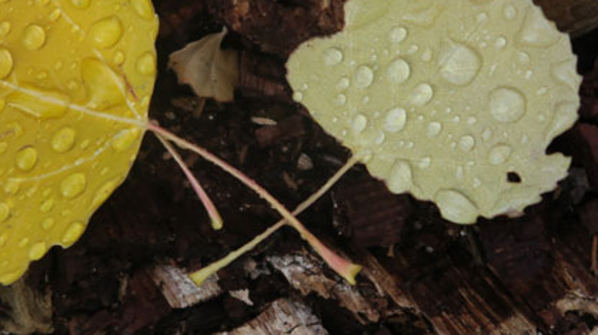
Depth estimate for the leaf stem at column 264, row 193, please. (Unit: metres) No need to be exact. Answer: 0.10 metres.
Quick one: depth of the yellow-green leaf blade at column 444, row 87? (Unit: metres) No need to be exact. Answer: 0.11 metres.
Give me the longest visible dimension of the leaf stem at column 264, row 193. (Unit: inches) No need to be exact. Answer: 1 inch.
